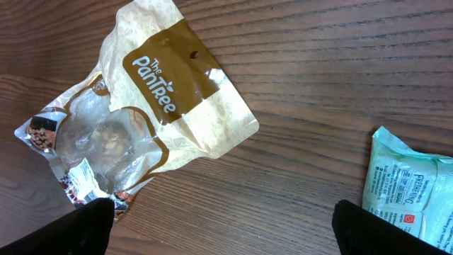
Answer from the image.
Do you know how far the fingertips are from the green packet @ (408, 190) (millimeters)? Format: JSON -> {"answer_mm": 111}
